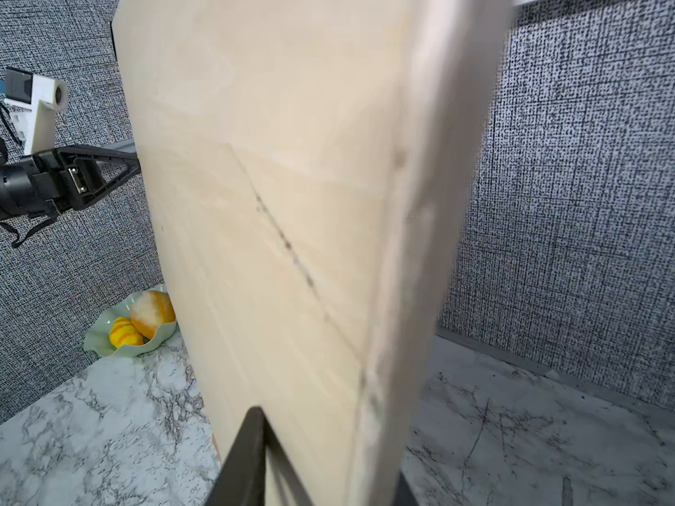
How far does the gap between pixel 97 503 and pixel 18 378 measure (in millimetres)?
418

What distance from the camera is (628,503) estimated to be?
35.6 cm

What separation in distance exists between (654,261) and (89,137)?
38.08 inches

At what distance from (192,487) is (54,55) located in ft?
2.626

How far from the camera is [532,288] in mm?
449

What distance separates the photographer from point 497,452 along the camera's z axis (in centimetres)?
41.5

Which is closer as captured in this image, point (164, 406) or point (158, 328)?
point (164, 406)

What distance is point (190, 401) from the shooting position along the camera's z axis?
1.820 feet

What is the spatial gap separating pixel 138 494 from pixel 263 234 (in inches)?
22.35

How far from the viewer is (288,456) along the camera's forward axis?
0.251 feet

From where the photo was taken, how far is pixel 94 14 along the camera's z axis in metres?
0.625

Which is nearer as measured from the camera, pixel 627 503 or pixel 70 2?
pixel 627 503

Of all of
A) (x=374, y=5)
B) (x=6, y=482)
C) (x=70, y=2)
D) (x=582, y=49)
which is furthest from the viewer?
(x=70, y=2)

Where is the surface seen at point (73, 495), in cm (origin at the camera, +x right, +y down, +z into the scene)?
(-40.3, 34.5, 44.4)

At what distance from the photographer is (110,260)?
71.3 centimetres

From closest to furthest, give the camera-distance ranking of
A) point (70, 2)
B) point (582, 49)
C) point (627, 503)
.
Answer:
1. point (582, 49)
2. point (627, 503)
3. point (70, 2)

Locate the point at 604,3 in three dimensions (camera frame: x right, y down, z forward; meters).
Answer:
(0.235, -0.206, 0.296)

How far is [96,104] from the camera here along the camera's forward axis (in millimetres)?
653

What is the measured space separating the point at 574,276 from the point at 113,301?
91.5cm

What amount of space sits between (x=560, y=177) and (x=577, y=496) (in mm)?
332

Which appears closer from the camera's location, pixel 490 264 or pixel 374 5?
pixel 374 5

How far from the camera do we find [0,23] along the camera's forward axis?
0.533m

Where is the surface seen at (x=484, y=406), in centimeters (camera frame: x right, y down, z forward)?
(21.0, 20.7, 47.0)
